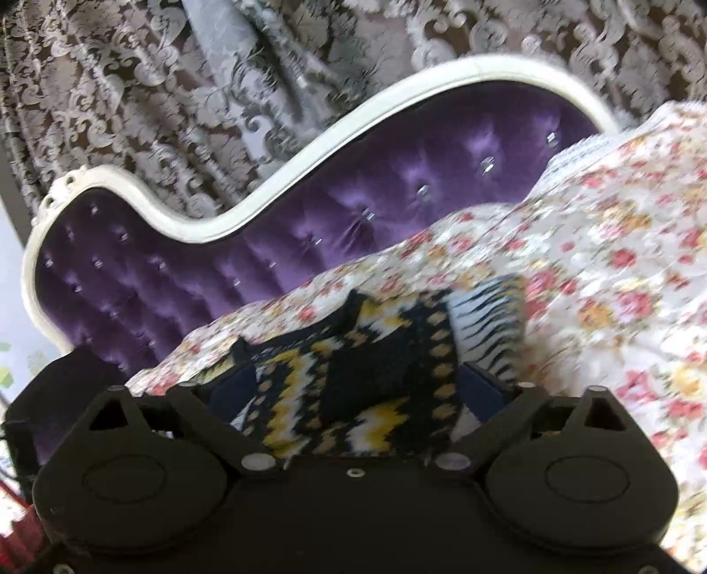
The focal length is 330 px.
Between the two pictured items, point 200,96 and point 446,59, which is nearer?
point 446,59

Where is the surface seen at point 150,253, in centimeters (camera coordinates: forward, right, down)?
(59.5, -43.8, -7.6)

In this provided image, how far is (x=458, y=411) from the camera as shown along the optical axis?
15.4cm

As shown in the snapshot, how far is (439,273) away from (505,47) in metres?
0.35

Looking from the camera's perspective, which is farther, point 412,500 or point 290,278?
point 290,278

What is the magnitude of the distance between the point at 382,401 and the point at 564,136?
0.40 meters

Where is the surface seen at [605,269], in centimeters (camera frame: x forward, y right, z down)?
(18.5, 17.5, -1.4)

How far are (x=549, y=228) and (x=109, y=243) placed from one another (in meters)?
0.80

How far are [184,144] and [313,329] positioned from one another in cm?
49.5

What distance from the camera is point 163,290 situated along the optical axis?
1.995 feet

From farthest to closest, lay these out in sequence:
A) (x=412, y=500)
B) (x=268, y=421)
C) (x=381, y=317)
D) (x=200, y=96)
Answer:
(x=200, y=96) > (x=381, y=317) > (x=268, y=421) > (x=412, y=500)

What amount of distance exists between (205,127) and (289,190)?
20.2 centimetres

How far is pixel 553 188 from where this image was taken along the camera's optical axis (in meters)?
0.33

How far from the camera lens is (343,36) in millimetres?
370

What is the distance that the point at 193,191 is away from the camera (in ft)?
1.84

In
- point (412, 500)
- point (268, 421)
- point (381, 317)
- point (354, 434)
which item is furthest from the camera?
point (381, 317)

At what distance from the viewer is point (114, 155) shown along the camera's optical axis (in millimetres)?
572

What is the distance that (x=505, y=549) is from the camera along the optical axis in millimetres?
34

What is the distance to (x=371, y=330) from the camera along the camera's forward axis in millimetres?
261

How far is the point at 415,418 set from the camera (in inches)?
6.52

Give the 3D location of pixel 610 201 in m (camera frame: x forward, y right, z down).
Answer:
(0.239, 0.242, -0.085)

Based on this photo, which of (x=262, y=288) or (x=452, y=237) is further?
(x=262, y=288)

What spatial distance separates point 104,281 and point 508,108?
0.83m
